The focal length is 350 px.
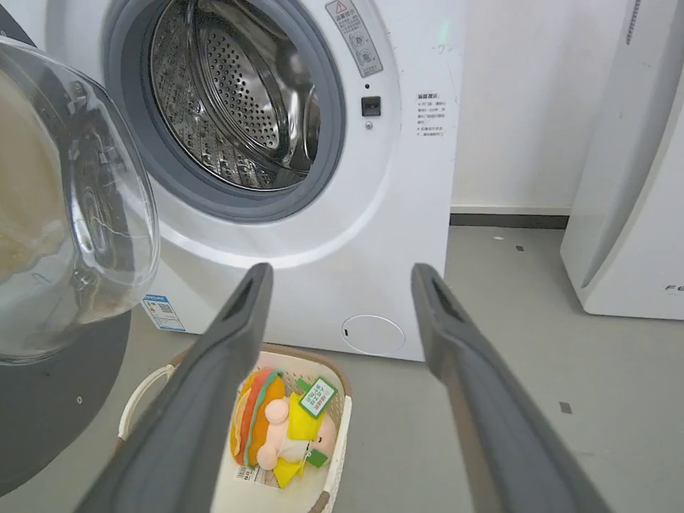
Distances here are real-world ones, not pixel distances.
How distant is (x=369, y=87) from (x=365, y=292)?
0.997ft

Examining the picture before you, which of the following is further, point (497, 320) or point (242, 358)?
point (497, 320)

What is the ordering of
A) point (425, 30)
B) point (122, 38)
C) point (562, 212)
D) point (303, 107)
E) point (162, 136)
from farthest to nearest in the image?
point (562, 212) > point (303, 107) > point (162, 136) > point (122, 38) > point (425, 30)

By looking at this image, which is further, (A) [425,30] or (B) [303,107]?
(B) [303,107]

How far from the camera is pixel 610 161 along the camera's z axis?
24.30 inches

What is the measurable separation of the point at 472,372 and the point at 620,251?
0.70 m

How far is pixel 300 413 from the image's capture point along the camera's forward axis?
20.24 inches

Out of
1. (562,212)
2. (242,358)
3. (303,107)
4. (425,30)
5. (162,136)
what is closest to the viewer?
(242,358)

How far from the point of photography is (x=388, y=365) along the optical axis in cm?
68.8

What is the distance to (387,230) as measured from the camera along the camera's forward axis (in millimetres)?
486

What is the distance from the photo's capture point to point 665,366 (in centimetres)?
62.2

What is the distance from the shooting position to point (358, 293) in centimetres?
57.5

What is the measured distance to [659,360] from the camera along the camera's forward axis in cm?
63.4

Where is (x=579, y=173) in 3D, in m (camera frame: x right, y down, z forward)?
(0.589, -0.207, 0.869)

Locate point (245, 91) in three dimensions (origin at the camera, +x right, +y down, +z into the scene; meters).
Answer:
(-0.224, -0.382, 0.798)

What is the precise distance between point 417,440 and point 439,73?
1.748 ft

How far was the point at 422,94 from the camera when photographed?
371 mm

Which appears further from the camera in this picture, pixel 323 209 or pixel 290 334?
pixel 290 334

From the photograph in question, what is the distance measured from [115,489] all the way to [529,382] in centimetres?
71.6

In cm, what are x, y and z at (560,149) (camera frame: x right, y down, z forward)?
(52.6, -25.9, 84.4)

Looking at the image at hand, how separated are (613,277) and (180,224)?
782 millimetres

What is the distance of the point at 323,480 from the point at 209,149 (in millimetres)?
686

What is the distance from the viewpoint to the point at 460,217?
101.3cm
